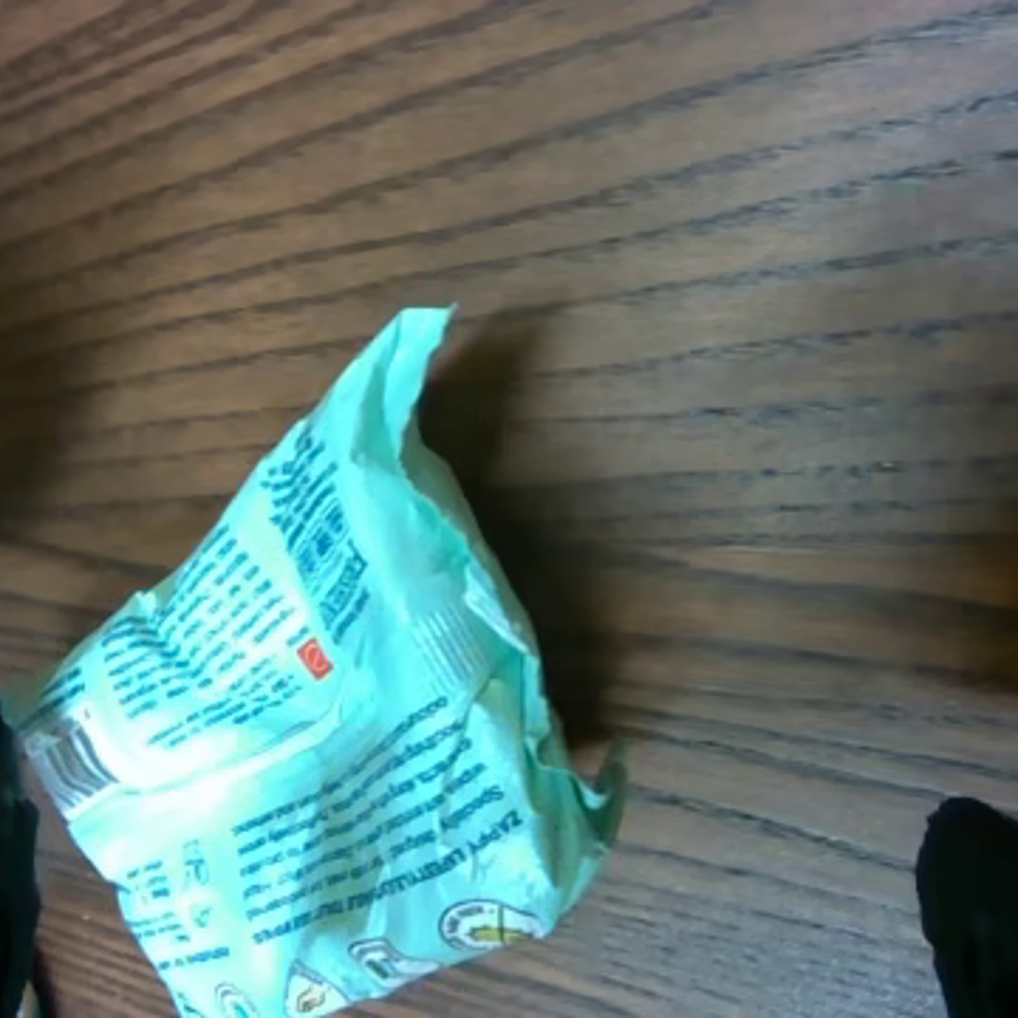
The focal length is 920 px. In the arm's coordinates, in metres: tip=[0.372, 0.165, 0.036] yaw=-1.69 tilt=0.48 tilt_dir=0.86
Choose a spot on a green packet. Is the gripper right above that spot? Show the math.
Green packet: pixel (343, 824)
Spot straight below the gripper: (549, 781)
Error right in the picture ≈ -0.031 m
Error up in the picture ≈ -0.014 m
Picture right, in the arm's axes = (cos(yaw), sin(yaw)) = (cos(-1.69), sin(-1.69)) = (-0.119, -0.993)
Picture up, in the arm's axes = (-sin(yaw), cos(yaw)) = (0.993, -0.119)
Move = error right × picture right + error up × picture up = -0.031 × (-0.119, -0.993) + (-0.014) × (0.993, -0.119) = (-0.010, 0.032) m
Target = tip + move = (0.372, 0.165) + (-0.010, 0.032) = (0.362, 0.197) m
Distance to move = √((-0.010)² + 0.032²) = 0.034 m
Lined up (within 0.02 m)? 0.034 ≥ 0.02, so no
